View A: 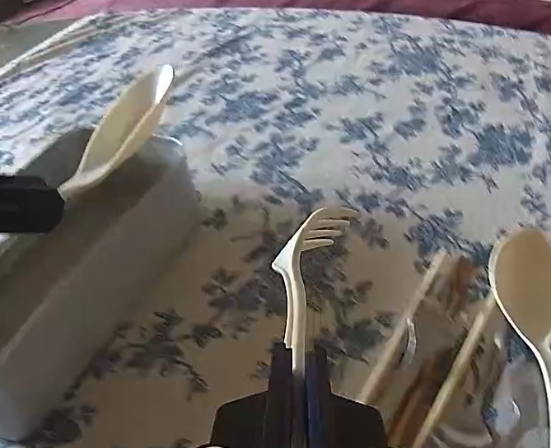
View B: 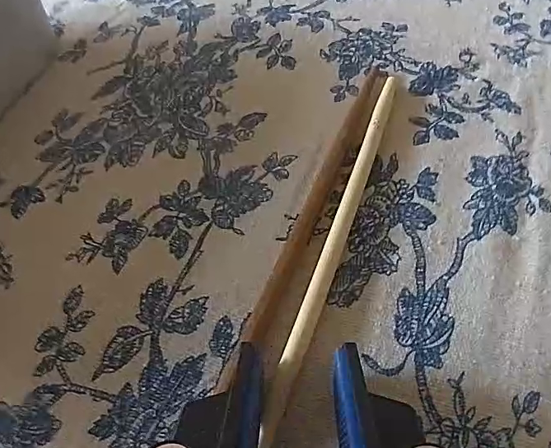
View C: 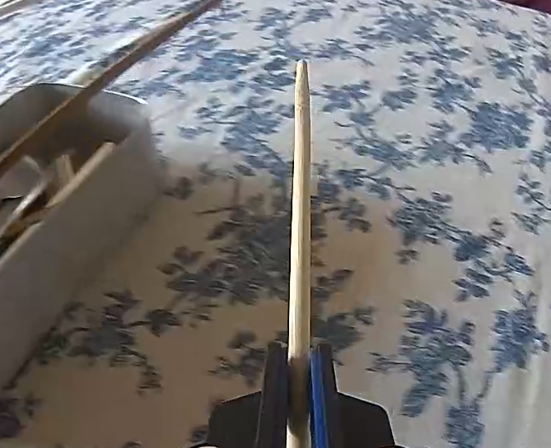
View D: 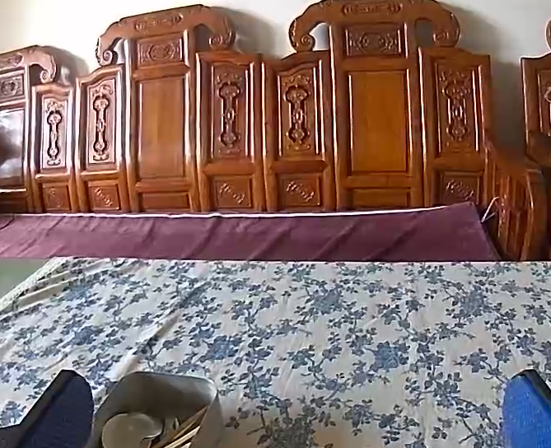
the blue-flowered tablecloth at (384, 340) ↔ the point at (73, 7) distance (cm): 167.2
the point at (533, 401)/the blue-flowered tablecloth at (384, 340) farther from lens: blue-flowered tablecloth at (384, 340)
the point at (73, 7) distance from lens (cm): 168.2
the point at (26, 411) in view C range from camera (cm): 20.6
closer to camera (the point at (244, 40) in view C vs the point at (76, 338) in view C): point at (76, 338) in view C
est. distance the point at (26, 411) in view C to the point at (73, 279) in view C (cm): 7.3
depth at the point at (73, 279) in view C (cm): 24.6
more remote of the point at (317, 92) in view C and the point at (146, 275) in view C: point at (317, 92) in view C
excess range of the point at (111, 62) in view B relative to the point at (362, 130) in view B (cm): 4.3
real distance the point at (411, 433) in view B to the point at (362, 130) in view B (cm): 11.7
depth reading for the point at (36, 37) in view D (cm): 175.3
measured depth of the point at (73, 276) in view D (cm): 94.9
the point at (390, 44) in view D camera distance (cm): 144.5
